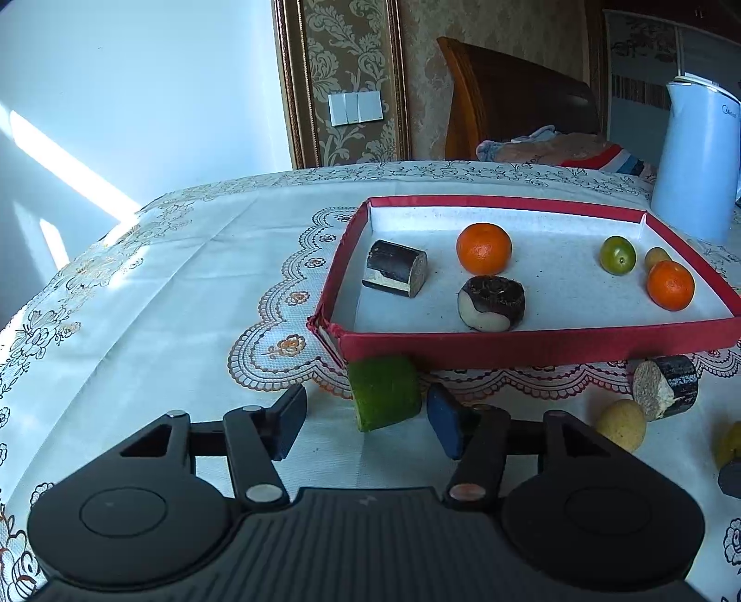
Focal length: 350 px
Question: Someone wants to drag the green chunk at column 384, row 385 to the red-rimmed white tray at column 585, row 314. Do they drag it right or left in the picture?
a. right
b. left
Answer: a.

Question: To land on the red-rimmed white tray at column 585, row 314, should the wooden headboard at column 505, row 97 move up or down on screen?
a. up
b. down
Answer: b.

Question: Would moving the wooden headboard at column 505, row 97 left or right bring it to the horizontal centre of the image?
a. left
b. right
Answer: a.

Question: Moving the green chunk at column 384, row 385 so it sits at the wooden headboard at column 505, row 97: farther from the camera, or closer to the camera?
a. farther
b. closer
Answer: a.

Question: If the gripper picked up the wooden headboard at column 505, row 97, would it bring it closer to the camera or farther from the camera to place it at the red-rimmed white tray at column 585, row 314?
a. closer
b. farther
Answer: a.

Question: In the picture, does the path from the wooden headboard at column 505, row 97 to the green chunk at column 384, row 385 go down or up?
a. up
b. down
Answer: b.

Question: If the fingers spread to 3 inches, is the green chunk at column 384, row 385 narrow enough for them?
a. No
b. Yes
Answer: b.

